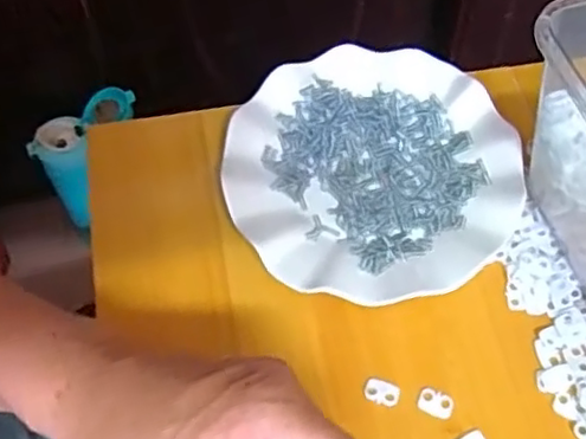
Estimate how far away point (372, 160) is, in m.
0.462
